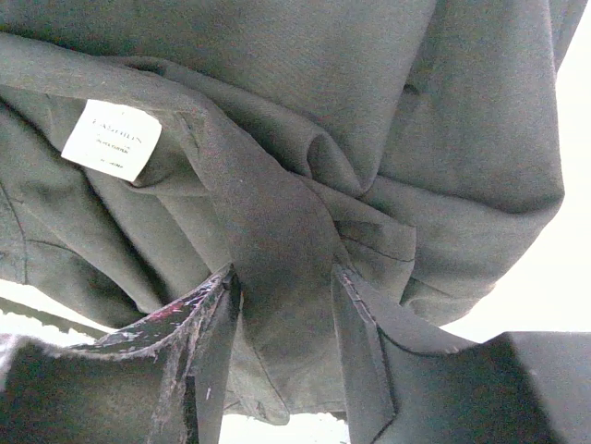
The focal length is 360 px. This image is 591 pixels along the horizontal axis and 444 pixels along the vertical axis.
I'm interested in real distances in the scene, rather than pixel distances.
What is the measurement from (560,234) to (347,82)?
15.7cm

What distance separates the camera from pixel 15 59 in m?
0.115

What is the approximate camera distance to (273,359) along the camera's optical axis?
156mm

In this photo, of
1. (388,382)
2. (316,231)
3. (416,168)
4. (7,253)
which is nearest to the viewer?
(388,382)

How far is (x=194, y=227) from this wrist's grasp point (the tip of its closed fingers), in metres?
0.046

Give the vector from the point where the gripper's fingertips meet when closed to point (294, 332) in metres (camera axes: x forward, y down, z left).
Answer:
(0.003, 0.025, -0.003)

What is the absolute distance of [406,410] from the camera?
0.061m

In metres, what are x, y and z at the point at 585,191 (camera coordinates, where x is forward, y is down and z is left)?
(0.197, -0.019, -0.160)

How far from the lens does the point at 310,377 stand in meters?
0.172

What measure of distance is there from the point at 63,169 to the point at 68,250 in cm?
4.3

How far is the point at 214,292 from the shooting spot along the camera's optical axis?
4.43 inches

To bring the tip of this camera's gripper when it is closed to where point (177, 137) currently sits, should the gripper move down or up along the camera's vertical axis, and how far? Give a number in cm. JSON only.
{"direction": "up", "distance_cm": 5.2}

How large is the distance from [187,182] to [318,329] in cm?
8.2

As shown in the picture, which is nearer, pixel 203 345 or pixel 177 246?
pixel 203 345

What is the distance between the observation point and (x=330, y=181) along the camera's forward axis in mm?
146

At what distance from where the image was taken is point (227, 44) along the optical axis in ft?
0.433

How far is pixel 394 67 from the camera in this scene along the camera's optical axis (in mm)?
138

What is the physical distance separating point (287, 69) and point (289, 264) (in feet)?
0.240

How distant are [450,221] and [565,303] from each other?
0.126 metres

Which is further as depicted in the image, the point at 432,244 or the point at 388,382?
the point at 432,244

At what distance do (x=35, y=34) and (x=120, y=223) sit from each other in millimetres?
80

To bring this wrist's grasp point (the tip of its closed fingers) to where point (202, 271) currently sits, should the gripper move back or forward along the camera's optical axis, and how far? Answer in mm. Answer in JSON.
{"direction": "forward", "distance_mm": 25}

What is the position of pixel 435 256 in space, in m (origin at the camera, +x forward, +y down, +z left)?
(0.158, 0.014, -0.061)

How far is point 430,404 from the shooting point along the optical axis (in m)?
0.054

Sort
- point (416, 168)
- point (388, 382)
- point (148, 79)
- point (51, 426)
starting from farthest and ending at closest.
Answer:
point (416, 168) → point (148, 79) → point (388, 382) → point (51, 426)

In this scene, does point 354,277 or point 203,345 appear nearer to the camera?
point 203,345

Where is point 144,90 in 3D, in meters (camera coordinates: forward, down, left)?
(0.115, -0.043, 0.048)
